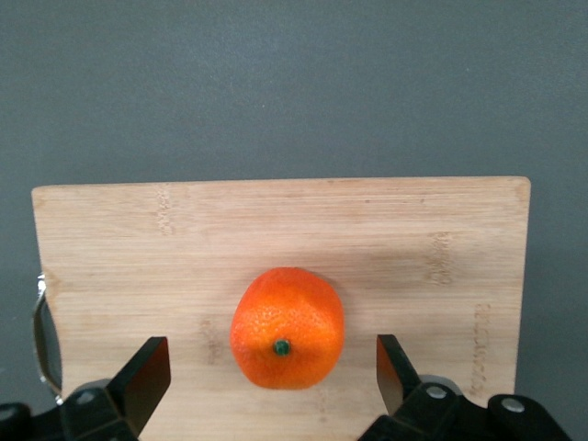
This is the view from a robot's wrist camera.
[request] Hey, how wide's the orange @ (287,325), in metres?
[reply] ~0.066 m
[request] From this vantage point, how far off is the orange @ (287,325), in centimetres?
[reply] ~19.0 cm
